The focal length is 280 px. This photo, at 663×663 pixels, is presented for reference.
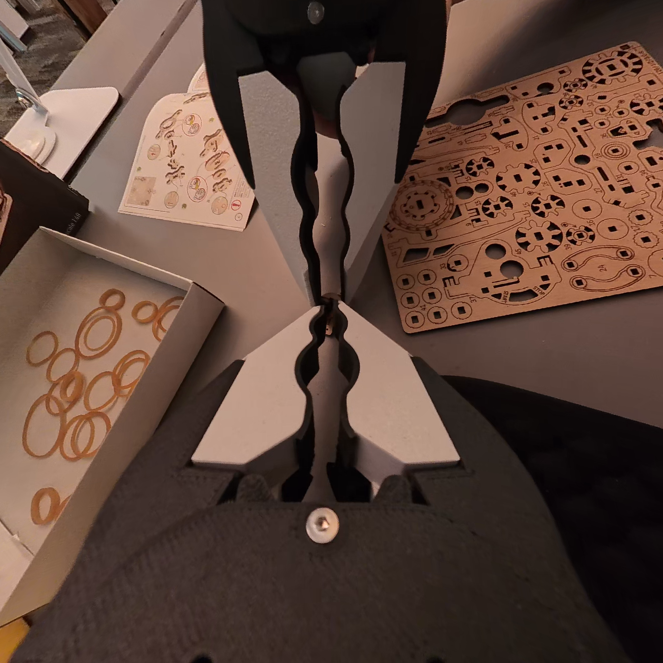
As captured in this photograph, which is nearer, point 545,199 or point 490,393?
point 490,393

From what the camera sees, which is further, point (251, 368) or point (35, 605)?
point (35, 605)

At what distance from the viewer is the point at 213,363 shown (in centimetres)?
18.1

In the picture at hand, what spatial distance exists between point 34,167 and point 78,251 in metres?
0.067

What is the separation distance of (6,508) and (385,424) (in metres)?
0.265

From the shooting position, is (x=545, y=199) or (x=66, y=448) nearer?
(x=545, y=199)

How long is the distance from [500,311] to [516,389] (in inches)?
1.65

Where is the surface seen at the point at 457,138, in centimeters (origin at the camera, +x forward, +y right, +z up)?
(18.9, 8.5, 13.1)

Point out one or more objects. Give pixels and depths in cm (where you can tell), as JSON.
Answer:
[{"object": "black box", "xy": [36, 204], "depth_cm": 22.8}, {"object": "instruction sheet", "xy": [186, 161], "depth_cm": 23.9}, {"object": "laser-cut wooden parts sheet", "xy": [538, 201], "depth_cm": 16.1}, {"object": "open white box", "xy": [161, 412]}]

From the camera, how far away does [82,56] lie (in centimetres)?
39.3

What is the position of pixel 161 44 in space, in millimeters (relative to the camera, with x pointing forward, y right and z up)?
(345, -211, 356)

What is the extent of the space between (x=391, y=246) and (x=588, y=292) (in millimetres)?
104

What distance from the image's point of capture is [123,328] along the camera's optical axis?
0.679ft

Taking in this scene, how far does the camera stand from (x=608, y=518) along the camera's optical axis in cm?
9.9

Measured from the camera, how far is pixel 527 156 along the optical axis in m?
0.172

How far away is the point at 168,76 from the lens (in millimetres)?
315

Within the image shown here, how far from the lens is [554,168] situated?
0.542 ft

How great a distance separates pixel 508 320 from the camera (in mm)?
146
